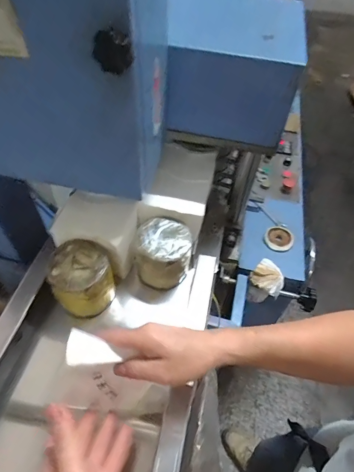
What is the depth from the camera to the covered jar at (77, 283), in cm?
53.2
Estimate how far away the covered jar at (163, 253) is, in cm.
56.9
